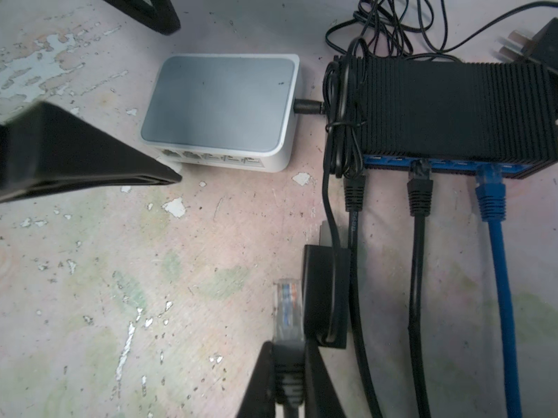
> Do you think the black adapter at 325,296 or the plug at 286,307 is closer to the camera?
plug
> Give me the depth of the ribbed black switch at 454,108. Give it in millimeters. Digits only.
151
> Let me know whether the surface at 424,243 is farther from the camera than 390 mm. (Y/N)
N
> I want to know how far the surface at 289,136 is from the camera. Give it in millimeters. Digits only.
155
> Measure the straight-line distance from the plug at 286,307 to the ribbed black switch at 454,108. Give it in millimeters. Digits only.
159
